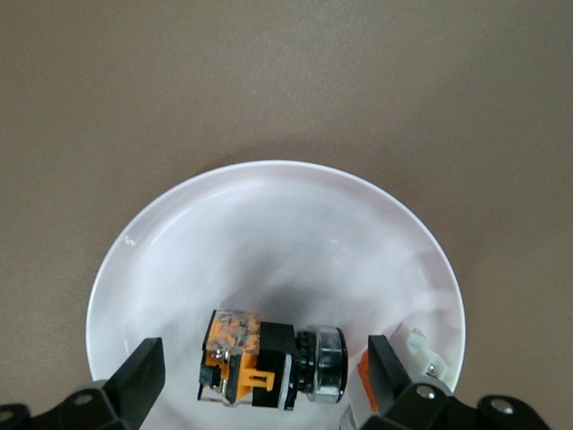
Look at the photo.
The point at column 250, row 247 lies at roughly 17 centimeters from the camera.
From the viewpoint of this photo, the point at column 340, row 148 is 17 centimeters away.
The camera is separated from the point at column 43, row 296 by 18 centimeters.
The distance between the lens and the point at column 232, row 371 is 15 centimeters.
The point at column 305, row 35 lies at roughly 16 centimeters from the camera.
